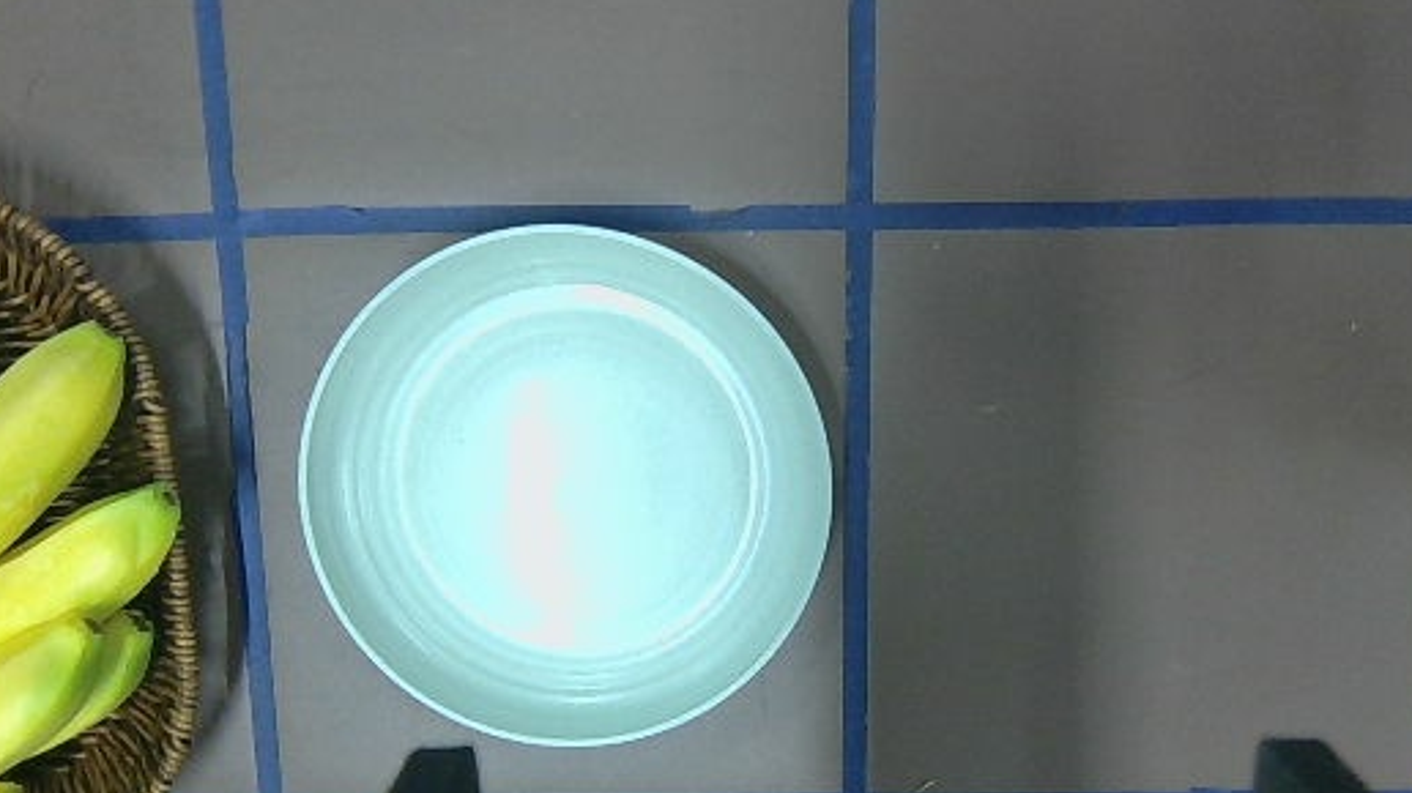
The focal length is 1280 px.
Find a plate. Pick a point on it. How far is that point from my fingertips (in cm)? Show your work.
Where the fingertips would meet: pixel (864, 772), depth ≈ 15.9 cm
Plate: pixel (570, 479), depth ≈ 49.5 cm
Ahead = object depth − fingertip depth = 49.5 − 15.9 = 33.6 cm
Right of the fingertips ≈ -8.9 cm
Down from the fingertips ≈ -3.2 cm
Distance = √(ahead² + right² + down²) = √(33.6² + (-8.9)² + (-3.2)²) = 34.9 cm
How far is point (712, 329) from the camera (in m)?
0.478
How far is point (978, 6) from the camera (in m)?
0.468
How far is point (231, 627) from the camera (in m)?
0.513
